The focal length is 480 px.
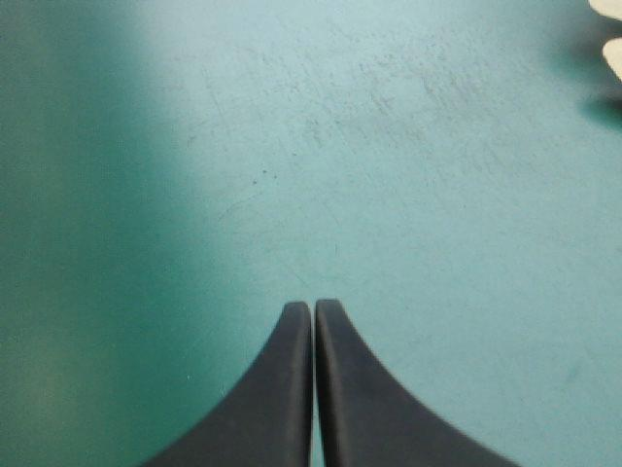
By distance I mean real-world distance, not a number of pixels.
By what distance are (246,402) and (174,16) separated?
0.53 meters

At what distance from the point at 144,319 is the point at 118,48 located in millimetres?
320

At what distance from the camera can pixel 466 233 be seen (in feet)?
1.06

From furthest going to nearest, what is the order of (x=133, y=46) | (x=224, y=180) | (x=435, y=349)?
(x=133, y=46)
(x=224, y=180)
(x=435, y=349)

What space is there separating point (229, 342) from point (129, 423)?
0.207ft

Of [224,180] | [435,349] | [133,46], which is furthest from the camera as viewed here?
[133,46]

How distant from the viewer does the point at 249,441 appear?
0.06 m

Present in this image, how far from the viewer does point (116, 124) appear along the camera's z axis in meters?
0.41

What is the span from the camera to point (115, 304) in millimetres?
294

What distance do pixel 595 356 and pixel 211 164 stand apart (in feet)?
0.92

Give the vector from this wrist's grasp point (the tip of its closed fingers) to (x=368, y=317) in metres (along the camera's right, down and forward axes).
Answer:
(0.035, 0.032, 0.162)

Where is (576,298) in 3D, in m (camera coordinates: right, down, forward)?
(0.161, 0.053, 0.290)

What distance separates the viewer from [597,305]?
11.31 inches

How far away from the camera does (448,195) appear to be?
347 mm

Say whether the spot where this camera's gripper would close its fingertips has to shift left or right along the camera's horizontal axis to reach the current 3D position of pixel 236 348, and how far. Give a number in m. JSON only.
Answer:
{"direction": "left", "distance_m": 0.041}

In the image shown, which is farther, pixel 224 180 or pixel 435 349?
pixel 224 180

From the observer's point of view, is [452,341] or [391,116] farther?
[391,116]

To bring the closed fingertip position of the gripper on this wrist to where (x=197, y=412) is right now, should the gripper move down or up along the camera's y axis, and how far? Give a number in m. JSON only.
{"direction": "down", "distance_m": 0.073}

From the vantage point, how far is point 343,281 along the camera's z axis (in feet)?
0.98

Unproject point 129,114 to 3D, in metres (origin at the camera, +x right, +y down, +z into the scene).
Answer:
(-0.153, -0.082, 0.418)

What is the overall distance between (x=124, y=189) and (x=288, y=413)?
0.32 m

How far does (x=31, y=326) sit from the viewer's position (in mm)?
285

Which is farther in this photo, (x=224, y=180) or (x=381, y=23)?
(x=381, y=23)

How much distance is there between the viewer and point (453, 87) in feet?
1.42

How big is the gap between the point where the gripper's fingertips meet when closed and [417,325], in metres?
0.17

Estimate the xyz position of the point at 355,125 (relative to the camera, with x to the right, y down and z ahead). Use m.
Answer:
(0.040, -0.070, 0.399)

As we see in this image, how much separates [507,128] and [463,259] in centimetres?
14.4
